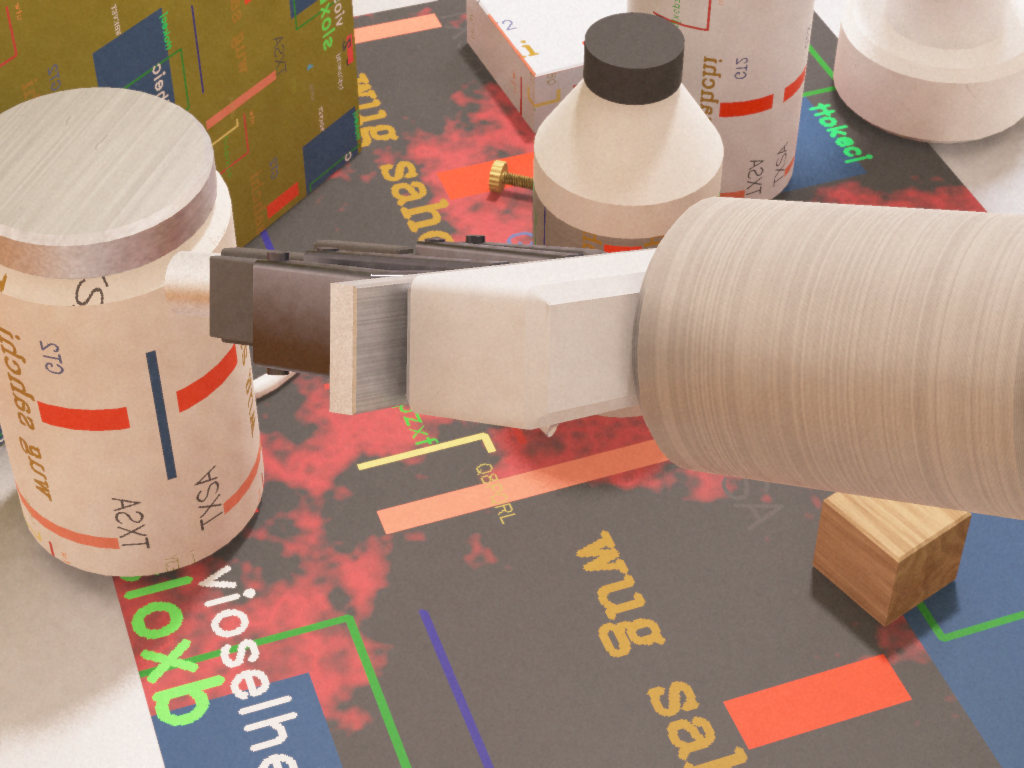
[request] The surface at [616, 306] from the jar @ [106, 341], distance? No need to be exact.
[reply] 22 centimetres
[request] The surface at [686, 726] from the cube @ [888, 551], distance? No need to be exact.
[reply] 8 centimetres
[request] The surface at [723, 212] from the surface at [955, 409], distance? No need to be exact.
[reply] 6 centimetres
